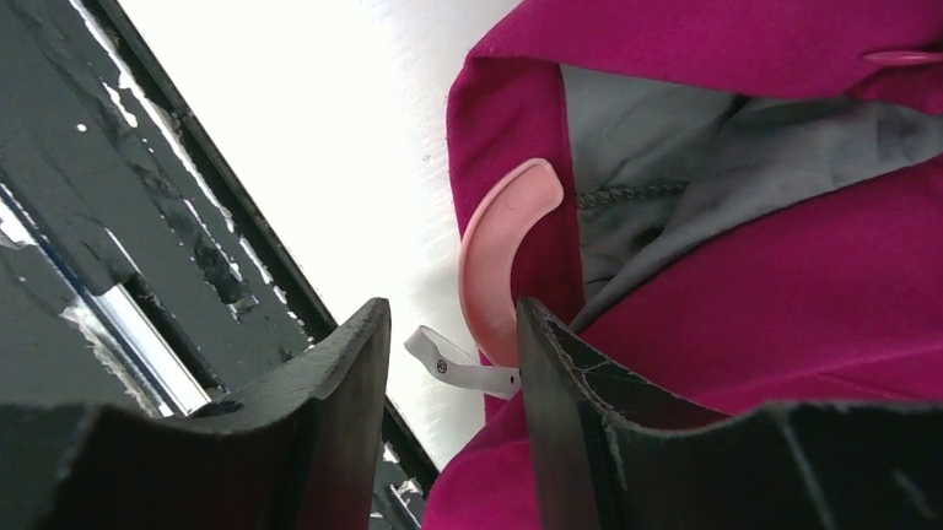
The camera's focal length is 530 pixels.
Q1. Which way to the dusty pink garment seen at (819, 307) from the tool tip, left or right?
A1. right

